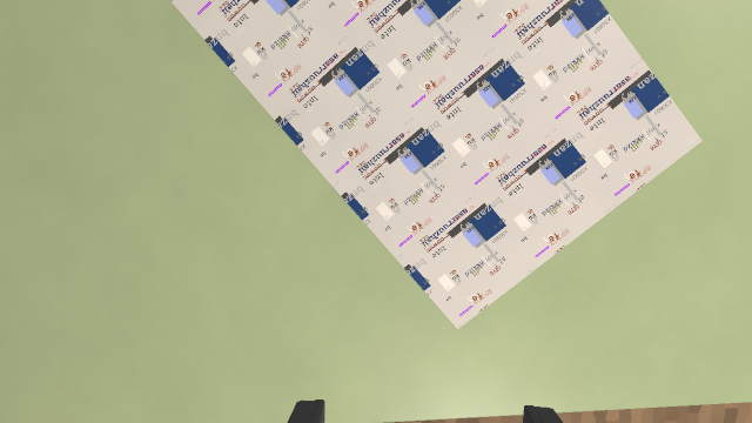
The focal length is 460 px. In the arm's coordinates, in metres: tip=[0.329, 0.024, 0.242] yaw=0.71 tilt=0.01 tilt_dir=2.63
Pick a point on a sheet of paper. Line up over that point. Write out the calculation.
Sheet of paper: pixel (457, 122)
Going straight down, the gripper lands at: (397, 220)
Error right in the image ≈ 0.037 m
Error up in the image ≈ 0.068 m
Image right, in the arm's axes = (cos(yaw), sin(yaw)) = (cos(0.71), sin(0.71)) = (0.758, 0.652)
Image up, in the arm's axes = (-sin(yaw), cos(yaw)) = (-0.652, 0.758)
Move = error right × image right + error up × image up = 0.037 × (0.758, 0.652) + 0.068 × (-0.652, 0.758) = (-0.016, 0.076) m
Goal = tip + move = (0.329, 0.024) + (-0.016, 0.076) = (0.313, 0.100) m
Length of the move = √((-0.016)² + 0.076²) = 0.078 m
Lined up already (within 0.02 m)? 0.078 ≥ 0.02, so no
